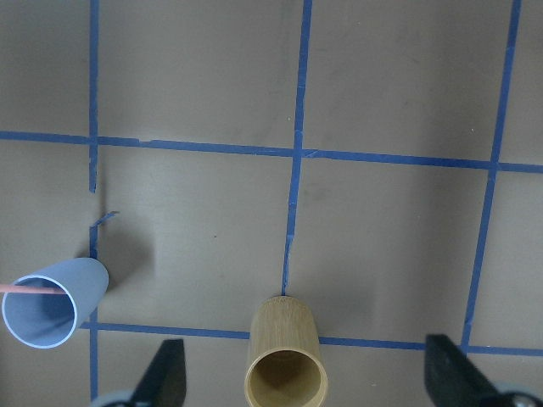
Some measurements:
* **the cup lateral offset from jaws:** Left: 27.5 centimetres
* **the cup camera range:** 46.6 centimetres
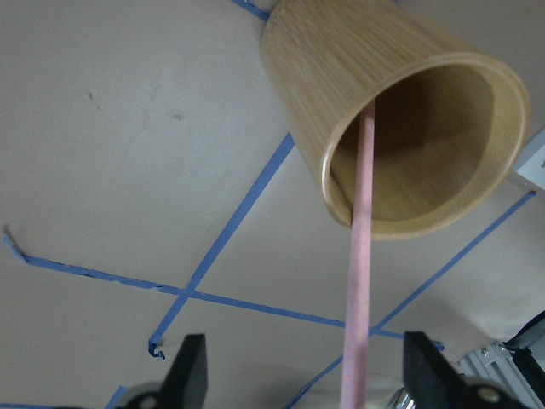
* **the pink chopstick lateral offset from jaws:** Right: 2.0 centimetres
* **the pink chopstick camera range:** 14.0 centimetres
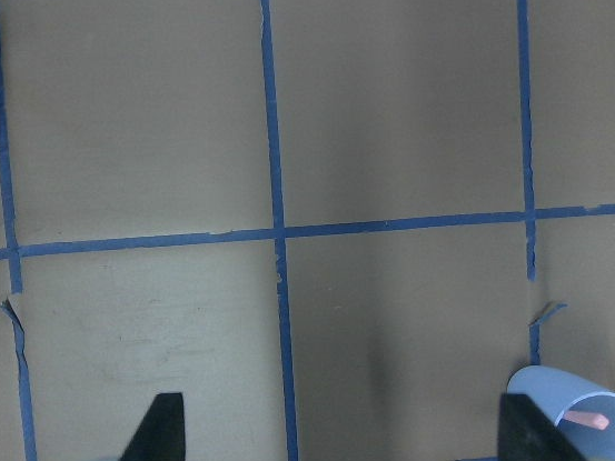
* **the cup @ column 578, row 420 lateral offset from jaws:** Right: 22.4 centimetres
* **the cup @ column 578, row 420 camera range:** 43.3 centimetres
